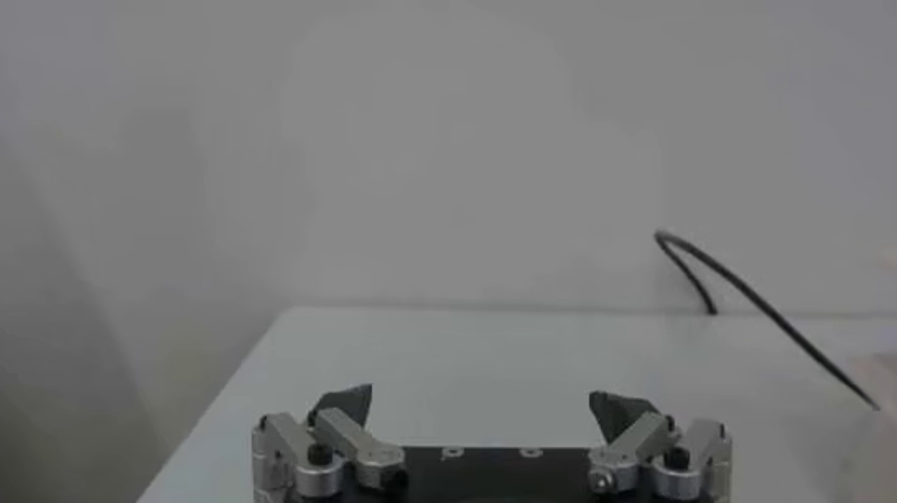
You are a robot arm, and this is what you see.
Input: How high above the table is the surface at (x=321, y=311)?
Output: 0 mm
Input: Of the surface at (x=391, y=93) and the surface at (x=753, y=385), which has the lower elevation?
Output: the surface at (x=753, y=385)
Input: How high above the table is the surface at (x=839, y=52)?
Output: 256 mm
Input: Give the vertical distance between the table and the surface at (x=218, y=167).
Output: 154 mm
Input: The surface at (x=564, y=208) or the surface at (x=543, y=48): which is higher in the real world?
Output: the surface at (x=543, y=48)
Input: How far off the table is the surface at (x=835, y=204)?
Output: 121 mm
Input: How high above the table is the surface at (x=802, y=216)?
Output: 108 mm
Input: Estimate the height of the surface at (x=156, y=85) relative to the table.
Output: 230 mm
